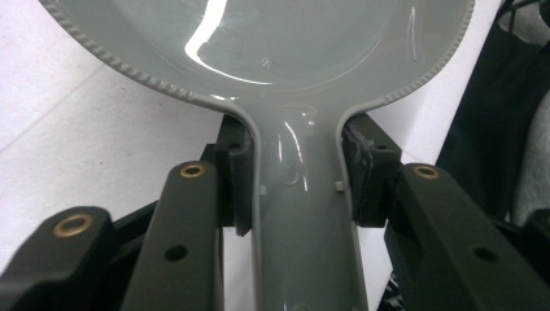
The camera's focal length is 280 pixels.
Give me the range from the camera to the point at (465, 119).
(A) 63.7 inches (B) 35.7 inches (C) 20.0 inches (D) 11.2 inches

D

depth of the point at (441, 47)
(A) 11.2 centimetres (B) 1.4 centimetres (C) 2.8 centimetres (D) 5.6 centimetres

A

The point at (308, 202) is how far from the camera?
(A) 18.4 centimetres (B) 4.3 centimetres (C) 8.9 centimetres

C

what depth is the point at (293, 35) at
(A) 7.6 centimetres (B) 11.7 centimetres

B

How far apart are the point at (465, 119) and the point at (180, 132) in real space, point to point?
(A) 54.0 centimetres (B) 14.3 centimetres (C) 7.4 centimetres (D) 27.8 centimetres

D

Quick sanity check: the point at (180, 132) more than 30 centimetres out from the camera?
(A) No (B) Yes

A

